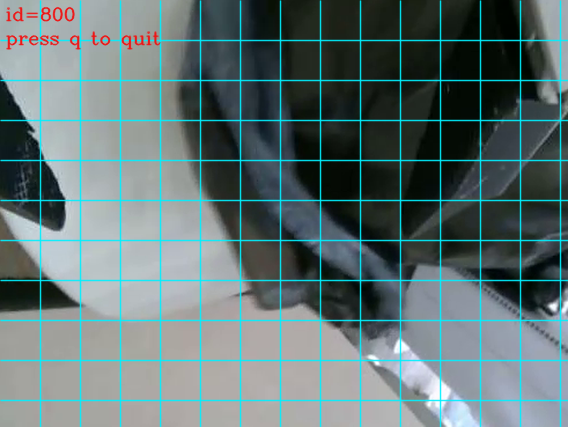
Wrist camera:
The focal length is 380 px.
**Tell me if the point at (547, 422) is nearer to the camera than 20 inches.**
no

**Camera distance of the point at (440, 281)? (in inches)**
50.8 inches

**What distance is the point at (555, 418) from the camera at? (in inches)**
43.4 inches

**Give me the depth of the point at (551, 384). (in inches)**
44.3 inches

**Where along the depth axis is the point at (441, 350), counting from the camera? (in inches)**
50.4 inches

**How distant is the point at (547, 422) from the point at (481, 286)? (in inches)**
13.8 inches

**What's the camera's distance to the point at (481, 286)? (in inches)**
48.5 inches

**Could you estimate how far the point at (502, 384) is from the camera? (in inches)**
46.5 inches

